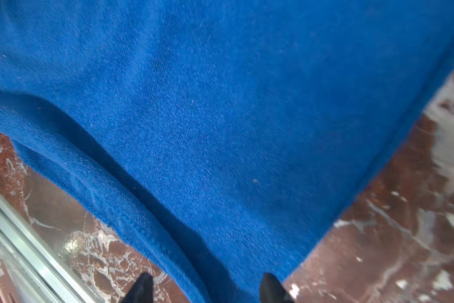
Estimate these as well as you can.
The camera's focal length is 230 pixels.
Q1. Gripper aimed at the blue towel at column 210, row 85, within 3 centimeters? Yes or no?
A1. No

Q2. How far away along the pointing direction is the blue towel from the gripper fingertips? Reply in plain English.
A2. Estimated 6.6 centimeters.

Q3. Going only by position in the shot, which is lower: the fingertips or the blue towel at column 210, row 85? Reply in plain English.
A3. In the shot, the fingertips appear lower than the blue towel at column 210, row 85.

